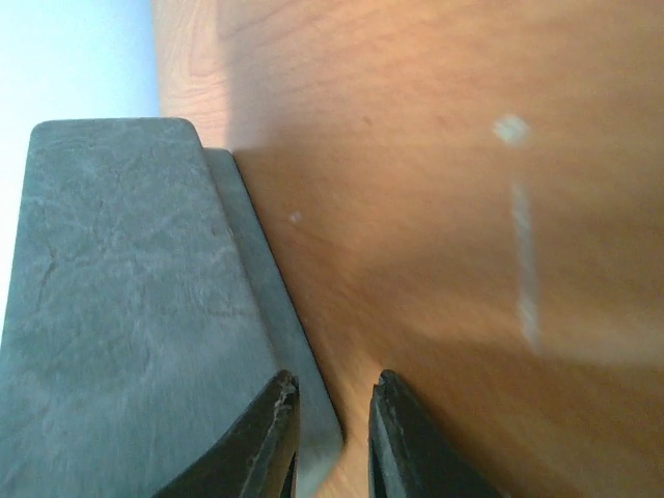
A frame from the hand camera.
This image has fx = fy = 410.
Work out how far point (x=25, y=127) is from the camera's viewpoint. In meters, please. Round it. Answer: 0.57 m
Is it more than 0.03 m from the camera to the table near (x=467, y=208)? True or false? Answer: True
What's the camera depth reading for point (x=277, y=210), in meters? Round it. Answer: 0.15 m
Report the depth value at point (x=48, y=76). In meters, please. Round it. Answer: 0.57 m
